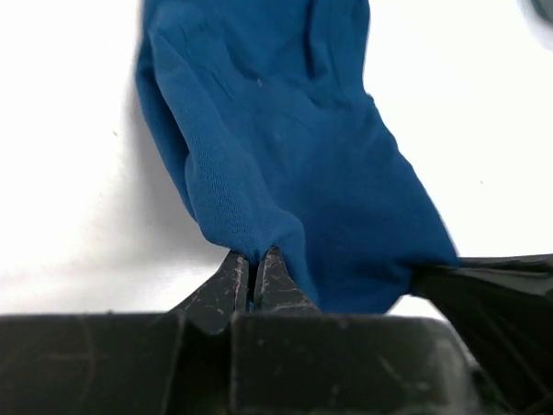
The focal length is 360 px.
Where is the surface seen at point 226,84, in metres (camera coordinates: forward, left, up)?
(0.271, 0.038, 0.092)

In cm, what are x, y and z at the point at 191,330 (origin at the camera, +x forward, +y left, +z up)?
(4.2, 1.0, -1.5)

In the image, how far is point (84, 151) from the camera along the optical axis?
256mm

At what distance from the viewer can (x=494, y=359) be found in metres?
0.16

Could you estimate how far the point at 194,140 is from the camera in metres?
0.17

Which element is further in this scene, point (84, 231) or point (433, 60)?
point (433, 60)

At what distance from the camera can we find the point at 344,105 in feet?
1.02

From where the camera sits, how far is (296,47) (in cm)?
30.7

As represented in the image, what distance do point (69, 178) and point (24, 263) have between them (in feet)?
0.21

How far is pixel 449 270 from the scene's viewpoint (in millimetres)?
178

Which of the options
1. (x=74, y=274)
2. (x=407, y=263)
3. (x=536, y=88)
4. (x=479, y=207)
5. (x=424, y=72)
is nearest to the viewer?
(x=407, y=263)

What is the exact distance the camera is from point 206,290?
3.73 inches

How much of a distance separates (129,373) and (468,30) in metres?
0.49

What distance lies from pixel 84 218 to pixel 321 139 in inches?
7.45

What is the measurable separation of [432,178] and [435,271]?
0.23 m

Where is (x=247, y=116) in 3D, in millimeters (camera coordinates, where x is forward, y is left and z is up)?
(274, 22, 69)

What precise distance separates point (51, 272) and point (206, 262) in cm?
10.9

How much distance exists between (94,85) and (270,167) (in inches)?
5.55

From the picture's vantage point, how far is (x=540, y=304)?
13.9 centimetres

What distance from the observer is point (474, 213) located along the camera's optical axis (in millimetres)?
413

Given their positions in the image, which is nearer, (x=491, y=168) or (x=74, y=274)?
(x=74, y=274)

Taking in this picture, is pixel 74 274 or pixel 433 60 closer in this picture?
pixel 74 274

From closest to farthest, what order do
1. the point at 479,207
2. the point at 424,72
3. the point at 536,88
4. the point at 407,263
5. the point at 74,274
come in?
the point at 407,263 < the point at 74,274 < the point at 424,72 < the point at 479,207 < the point at 536,88
